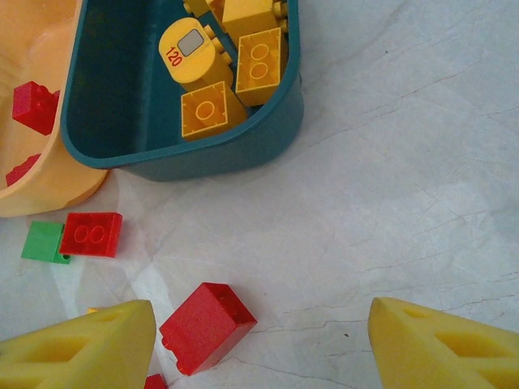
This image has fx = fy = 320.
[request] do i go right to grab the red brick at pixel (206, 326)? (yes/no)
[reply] no
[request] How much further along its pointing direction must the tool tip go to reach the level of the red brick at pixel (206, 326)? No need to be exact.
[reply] 5 cm
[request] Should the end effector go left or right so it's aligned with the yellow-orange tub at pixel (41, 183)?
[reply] left
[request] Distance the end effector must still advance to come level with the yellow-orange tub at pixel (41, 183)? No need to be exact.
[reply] 13 cm
